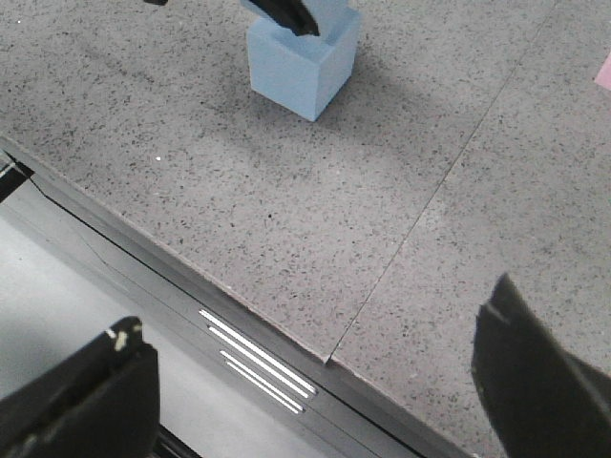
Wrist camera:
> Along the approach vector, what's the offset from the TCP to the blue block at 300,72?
about 240mm
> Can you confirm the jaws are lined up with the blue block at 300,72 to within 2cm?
no
